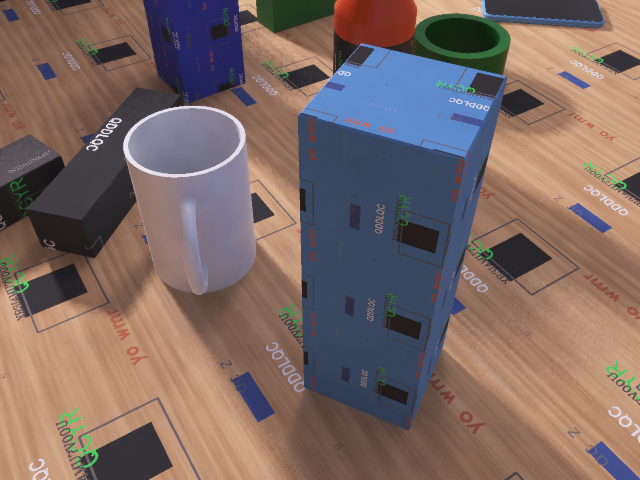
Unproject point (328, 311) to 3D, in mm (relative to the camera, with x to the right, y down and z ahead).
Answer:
(5, 39, 343)

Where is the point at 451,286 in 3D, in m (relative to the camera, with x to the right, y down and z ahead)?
(0.073, 0.026, 0.350)

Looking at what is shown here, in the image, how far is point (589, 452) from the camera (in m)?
0.38

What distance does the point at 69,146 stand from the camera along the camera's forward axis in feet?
1.94

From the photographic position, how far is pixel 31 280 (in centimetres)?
47.3

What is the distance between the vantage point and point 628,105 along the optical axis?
645 millimetres

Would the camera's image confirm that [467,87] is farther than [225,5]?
No

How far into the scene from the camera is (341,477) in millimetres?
367

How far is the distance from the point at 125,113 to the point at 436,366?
13.58 inches

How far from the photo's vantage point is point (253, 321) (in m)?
0.45

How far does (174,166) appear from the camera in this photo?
0.47m

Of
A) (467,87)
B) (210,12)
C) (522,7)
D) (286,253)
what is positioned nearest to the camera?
(467,87)

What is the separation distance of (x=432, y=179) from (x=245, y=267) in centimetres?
24.5

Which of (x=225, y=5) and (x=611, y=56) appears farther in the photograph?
(x=611, y=56)

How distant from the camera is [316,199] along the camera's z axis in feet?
0.95

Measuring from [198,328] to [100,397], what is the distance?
0.254 feet

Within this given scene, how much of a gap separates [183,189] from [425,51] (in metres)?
0.34
